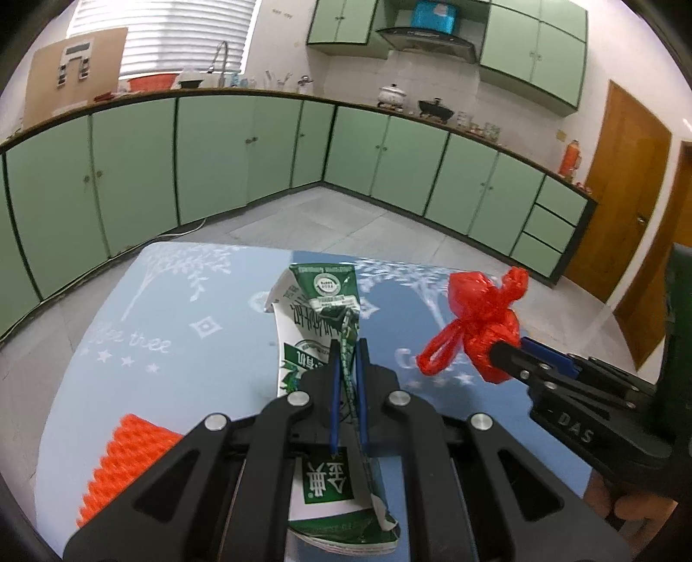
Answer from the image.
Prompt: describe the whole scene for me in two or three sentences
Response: a black gripper is over a table with a blue cover, with a green and white packet at its jaws. a knotted red plastic bag and a bumpy orange-red item are also in view, and a second black device is held by a hand on the right. behind is a kitchen with pale green cabinets, a range hood and wooden doors.

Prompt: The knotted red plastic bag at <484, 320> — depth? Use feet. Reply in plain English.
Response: 0.6 feet or so.

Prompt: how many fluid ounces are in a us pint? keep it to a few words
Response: 16 fluid ounces

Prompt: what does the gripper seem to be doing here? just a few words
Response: handling a packet over a table

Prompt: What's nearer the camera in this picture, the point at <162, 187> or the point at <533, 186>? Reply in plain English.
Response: Should be the point at <162, 187>.

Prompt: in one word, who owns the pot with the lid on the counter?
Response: unknown

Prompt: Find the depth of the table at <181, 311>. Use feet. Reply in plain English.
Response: Somewhere near 0.8 feet.

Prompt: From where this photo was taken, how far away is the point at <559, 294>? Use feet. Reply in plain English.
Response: Roughly 5.4 feet from the viewpoint.

